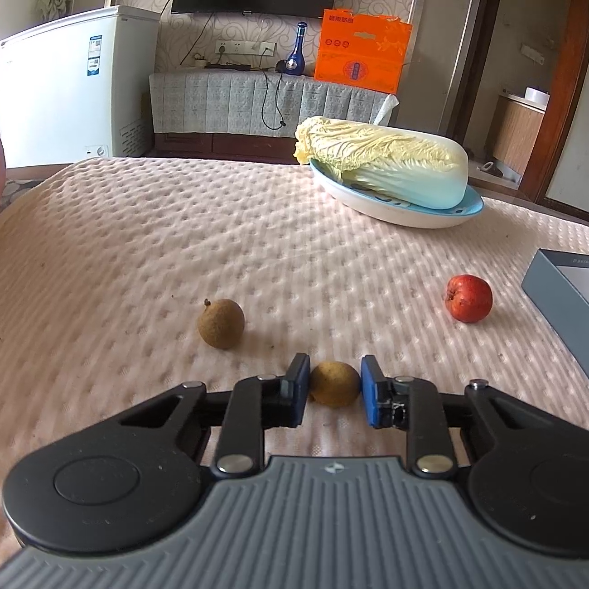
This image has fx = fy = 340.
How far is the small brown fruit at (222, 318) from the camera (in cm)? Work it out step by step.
Physical size ≈ 2.7 cm
Endpoints: (213, 347), (229, 299)
Size in the image = √((229 − 213)² + (347 − 299)²) = 51 px
Distance = focal length × physical size / size in the image = 340 × 2.7 / 51 = 18.0 cm
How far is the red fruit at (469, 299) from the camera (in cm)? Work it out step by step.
Physical size ≈ 3.3 cm
Endpoints: (469, 274), (469, 322)
Size in the image = 322 − 274 = 48 px
Distance = focal length × physical size / size in the image = 340 × 3.3 / 48 = 23.4 cm
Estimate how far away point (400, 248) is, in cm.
29.8
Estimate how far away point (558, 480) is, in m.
0.05
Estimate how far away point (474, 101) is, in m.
2.88
